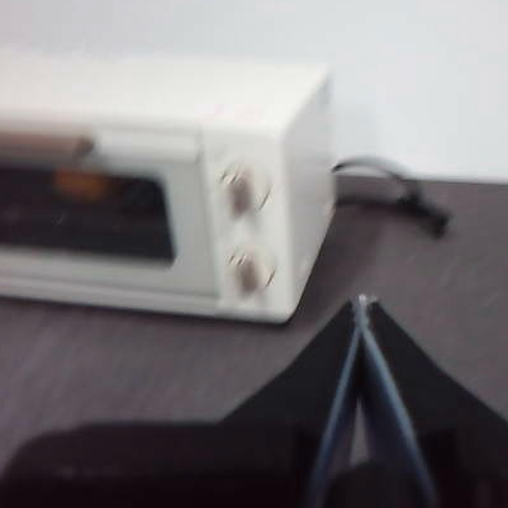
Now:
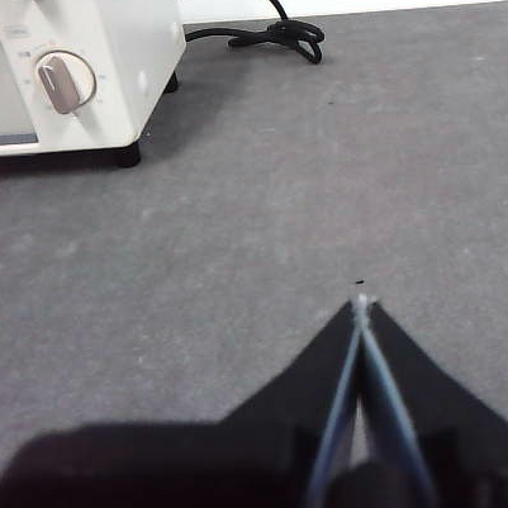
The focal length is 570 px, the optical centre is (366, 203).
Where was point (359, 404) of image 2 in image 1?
on the gripper
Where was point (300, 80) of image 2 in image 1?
[424, 253]
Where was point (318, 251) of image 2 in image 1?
hidden
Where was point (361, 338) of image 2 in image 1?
on the gripper
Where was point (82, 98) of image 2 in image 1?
[261, 284]
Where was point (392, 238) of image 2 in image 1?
hidden
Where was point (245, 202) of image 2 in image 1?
hidden
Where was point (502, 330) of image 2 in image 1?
out of view
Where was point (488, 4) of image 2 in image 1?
out of view
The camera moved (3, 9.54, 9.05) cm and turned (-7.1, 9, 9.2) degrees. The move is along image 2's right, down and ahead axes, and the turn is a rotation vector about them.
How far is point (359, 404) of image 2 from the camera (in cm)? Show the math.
Same point in image 1: it moves with the camera, so can't triangulate
Estimated depth ≈ 12.2 cm
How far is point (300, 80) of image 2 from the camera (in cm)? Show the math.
Same point in image 1: (424, 253)
Lens distortion: small
Corrected for the turn = (424, 253) rotated by (7.1, -9, -9.2) degrees = (336, 180)
Disparity in y = 180 − 80 = 100 px
Pixels from centre = 180 − 203 = -23 px
Depth = (focal length × move down − pixels from centre × move ahead) / disparity = (570 × 9.54 − (-23) × 9.05) / 100 = (5437.8 − (-208.15)) / 100 = 5645.95 / 100 = 56.5 cm
